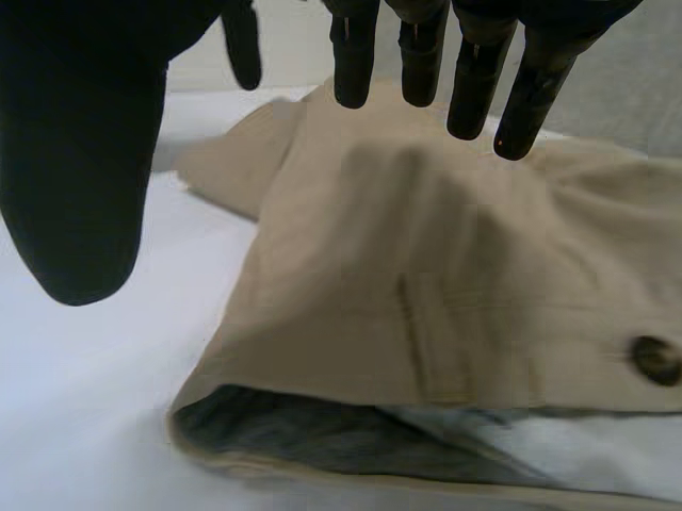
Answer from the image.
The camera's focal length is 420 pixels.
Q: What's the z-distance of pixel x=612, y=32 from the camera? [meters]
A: 0.585
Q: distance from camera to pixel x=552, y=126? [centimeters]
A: 67.1
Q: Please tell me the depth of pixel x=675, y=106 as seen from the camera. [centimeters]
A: 56.2
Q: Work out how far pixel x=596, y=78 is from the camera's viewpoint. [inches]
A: 24.1
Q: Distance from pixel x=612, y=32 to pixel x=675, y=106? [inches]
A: 5.3
